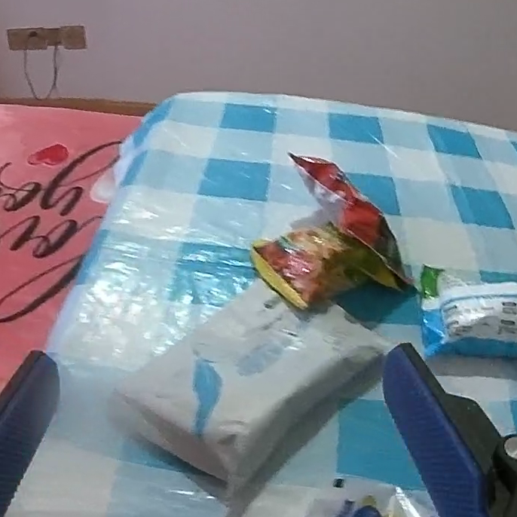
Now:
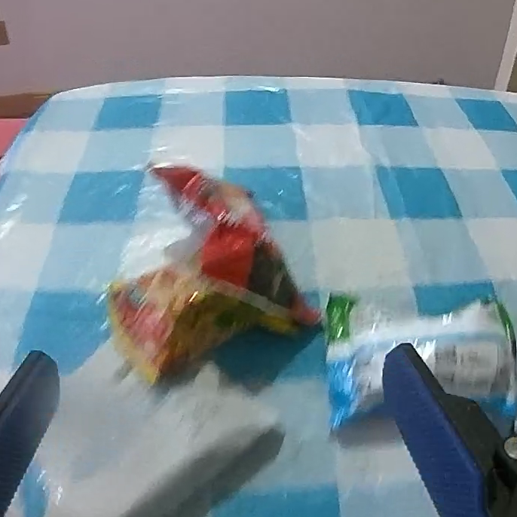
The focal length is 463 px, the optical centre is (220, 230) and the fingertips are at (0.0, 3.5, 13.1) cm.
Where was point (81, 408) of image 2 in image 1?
[242, 324]
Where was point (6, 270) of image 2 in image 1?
[155, 225]
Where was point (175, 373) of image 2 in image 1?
[315, 305]
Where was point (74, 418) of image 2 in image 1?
[237, 330]
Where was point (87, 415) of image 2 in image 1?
[248, 329]
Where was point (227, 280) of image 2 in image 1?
[361, 239]
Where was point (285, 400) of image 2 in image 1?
[391, 336]
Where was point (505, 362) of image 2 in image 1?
out of view
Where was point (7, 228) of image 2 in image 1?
[153, 194]
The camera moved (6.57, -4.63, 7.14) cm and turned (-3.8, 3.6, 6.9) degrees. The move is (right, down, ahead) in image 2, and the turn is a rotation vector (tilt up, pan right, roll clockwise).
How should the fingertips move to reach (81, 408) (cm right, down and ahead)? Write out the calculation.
Match in image 1: (242, 324)
Lens distortion: too large to triangulate
Depth by eye ≈ 19.6 cm
Right of the camera ≈ -6.4 cm
Down from the camera ≈ 8.3 cm
From the fingertips = (right, down, depth) − fingertips = (-6.4, 8.3, 19.6) − (0.0, 3.5, 13.1) = (-6.4, 4.8, 6.5) cm
Between the fingers? no
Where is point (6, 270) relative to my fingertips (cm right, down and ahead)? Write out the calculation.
Match in image 1: (155, 225)
Lens distortion: too large to triangulate
Depth by eye ≈ 27.8 cm
Right of the camera ≈ -13.9 cm
Down from the camera ≈ 2.6 cm
From the fingertips = (right, down, depth) − fingertips = (-13.9, 2.6, 27.8) − (0.0, 3.5, 13.1) = (-13.9, -0.9, 14.7) cm
Between the fingers? no
